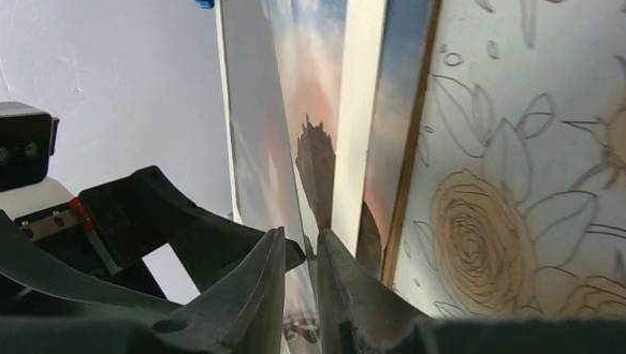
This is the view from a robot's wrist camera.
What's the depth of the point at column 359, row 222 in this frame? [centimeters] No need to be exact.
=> The depth is 18 cm.
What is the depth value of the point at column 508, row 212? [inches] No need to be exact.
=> The camera is 4 in from the point at column 508, row 212.
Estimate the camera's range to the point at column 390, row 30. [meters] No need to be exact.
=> Estimated at 0.13 m.
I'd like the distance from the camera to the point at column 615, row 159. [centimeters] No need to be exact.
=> About 8 cm.
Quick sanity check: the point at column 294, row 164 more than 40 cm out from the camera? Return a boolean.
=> false
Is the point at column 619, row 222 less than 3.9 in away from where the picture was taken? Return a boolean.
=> true
